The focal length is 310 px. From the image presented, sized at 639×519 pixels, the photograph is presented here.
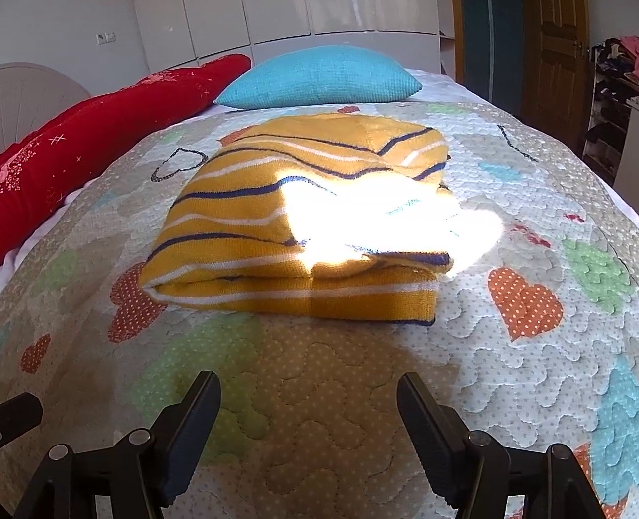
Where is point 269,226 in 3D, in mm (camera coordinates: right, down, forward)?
(-29, -20, 175)

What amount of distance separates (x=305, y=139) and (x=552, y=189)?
28.1 centimetres

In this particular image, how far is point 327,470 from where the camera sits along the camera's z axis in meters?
0.11

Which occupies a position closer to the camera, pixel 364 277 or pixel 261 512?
pixel 261 512

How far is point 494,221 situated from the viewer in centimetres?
23.5

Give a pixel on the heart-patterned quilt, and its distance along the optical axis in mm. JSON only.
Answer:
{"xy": [328, 384], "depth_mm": 145}

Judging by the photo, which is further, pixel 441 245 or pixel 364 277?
pixel 364 277

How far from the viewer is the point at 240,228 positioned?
0.18 meters

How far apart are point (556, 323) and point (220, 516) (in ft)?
0.72

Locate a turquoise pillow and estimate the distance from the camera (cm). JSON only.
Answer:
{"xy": [319, 77], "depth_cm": 54.4}

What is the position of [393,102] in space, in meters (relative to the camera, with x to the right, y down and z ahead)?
(0.155, -0.332, 0.565)

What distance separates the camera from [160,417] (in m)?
0.07

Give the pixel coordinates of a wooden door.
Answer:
[556, 27]

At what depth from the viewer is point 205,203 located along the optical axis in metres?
0.19

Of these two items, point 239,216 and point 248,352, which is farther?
point 239,216

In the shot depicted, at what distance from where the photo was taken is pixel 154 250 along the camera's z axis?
0.609ft

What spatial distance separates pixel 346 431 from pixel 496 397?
0.262 ft

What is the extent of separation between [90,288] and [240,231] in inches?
7.41

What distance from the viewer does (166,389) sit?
0.15 meters

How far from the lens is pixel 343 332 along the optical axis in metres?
0.17
